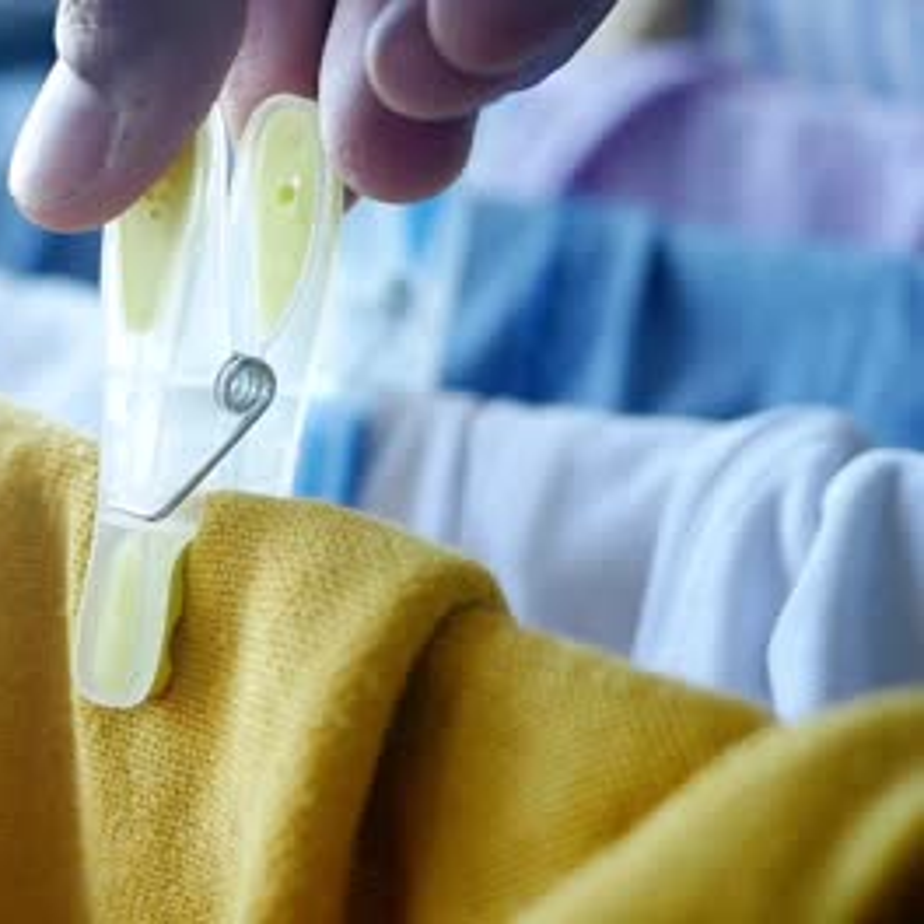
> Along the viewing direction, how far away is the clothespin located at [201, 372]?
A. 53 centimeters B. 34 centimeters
B. 34 centimeters
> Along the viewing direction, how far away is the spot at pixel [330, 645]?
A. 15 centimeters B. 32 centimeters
B. 32 centimeters
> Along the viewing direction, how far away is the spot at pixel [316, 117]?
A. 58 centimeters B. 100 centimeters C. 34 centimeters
C. 34 centimeters
